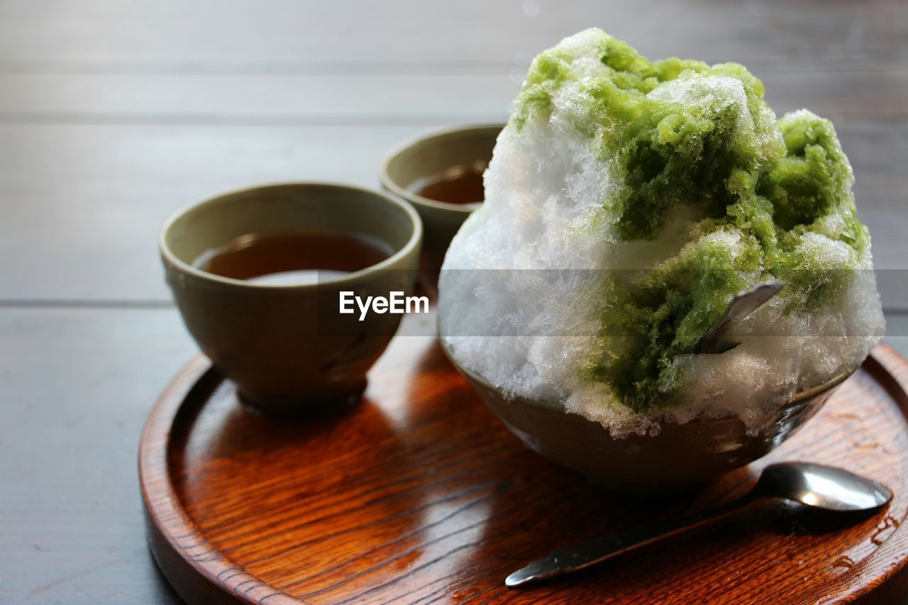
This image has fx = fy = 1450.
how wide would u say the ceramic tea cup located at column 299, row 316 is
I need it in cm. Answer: Measured across, the ceramic tea cup located at column 299, row 316 comes to 8.5 cm.
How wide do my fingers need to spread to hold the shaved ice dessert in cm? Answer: In reality, the shaved ice dessert is 12.0 cm wide.
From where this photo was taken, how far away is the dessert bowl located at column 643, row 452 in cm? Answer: The depth of the dessert bowl located at column 643, row 452 is 43.3 cm.
